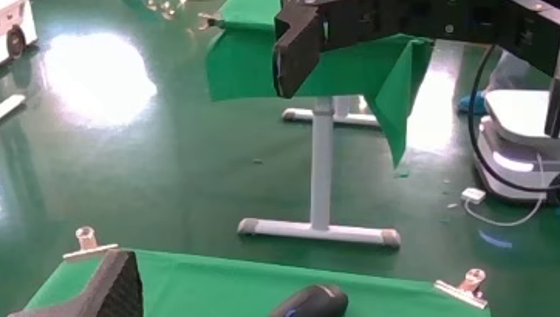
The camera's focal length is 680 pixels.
**depth of the mouse seen at [307, 311]
[A] 1.33 m [B] 2.07 m [C] 0.86 m**
C

**In the actual world, the mouse seen at [307, 311] is how far from the spot at [81, 214]?
[A] 0.79 m [B] 1.46 m**
B

**What is the depth value of the spot at [474, 184]?
[A] 2.30 m [B] 4.75 m**
A

**How far does the spot at [20, 31] lie from the point of view of this shot?
[A] 2.22 m [B] 3.47 m [C] 8.45 m [D] 5.41 m**
B

**Let me check the distance from the spot at [64, 206] to the spot at [31, 99].
[A] 0.85 m [B] 1.69 m [C] 0.42 m**
A

